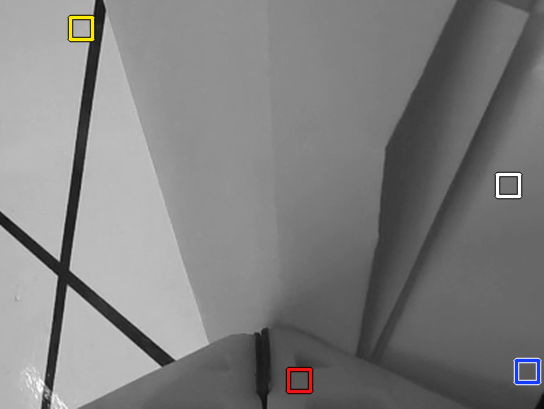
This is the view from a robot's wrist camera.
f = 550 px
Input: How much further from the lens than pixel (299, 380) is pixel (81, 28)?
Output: 3.8 cm
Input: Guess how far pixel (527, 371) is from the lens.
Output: 7.3 cm
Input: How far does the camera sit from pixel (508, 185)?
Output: 7.0 cm
